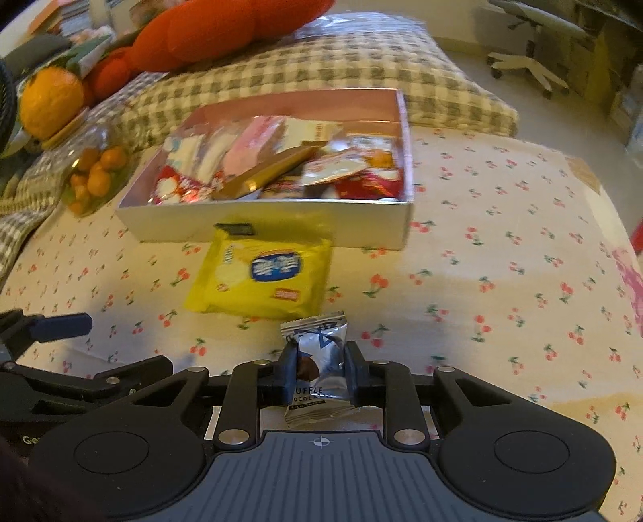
In this picture, how far from the camera is the point at [506, 400] (cm)? Digits only.
6.5
From where this photo was taken, how far away is the point at [396, 196] (cm)? Digits only.
20.2
Depth of the point at [281, 145] from the viewer (cm)? Digits only.
27.1
What's the z-distance of the point at [485, 358] from the camera (cm)? Digits only.
16.0
Quick check: how far is the point at [480, 123] from the point at [506, 400] (cm)? Digits only.
35.5
How much distance lies between the point at [485, 358] and the point at [281, 145], point to point (cm)? Digits only.
25.2
